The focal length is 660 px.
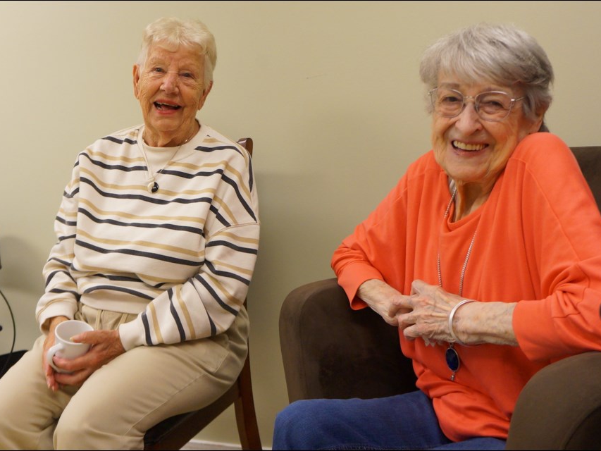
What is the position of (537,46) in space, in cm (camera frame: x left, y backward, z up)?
(-50, -139, 38)

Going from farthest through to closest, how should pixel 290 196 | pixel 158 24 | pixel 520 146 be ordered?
pixel 290 196 → pixel 158 24 → pixel 520 146

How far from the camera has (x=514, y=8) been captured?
182cm

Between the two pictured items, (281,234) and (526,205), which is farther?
(281,234)

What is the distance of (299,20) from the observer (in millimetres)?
2025

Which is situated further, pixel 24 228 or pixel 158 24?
pixel 24 228

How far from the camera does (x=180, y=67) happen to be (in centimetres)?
179

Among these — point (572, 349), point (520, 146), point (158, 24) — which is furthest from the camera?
point (158, 24)

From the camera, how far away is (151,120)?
181 centimetres

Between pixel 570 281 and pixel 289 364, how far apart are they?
0.67 m

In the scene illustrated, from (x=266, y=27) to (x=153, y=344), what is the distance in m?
1.05

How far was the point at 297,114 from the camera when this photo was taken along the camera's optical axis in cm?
208

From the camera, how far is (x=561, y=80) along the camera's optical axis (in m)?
1.82

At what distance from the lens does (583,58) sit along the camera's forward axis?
1789 millimetres

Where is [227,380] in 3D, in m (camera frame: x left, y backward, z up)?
(0.20, -1.75, -0.41)

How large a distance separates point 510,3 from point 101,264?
1.33m

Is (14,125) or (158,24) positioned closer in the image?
(158,24)

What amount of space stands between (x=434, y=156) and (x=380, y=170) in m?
0.45

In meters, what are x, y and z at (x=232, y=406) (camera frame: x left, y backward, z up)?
(0.25, -2.38, -0.66)

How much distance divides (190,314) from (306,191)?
2.12 ft

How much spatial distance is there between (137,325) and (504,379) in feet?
2.87

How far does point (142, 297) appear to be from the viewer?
1.71m

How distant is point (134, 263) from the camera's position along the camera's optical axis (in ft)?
5.54
